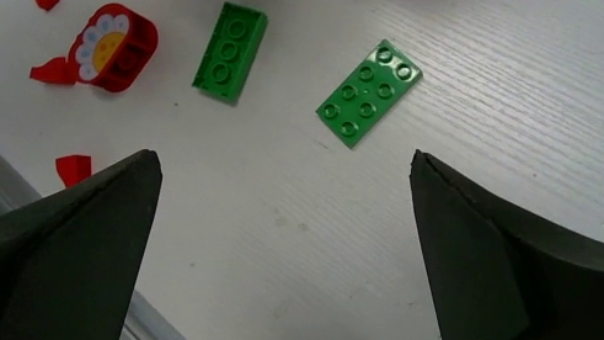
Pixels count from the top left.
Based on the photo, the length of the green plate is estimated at 64 millimetres.
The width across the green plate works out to 33 millimetres.
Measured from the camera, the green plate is 298 millimetres away.
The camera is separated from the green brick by 334 millimetres.
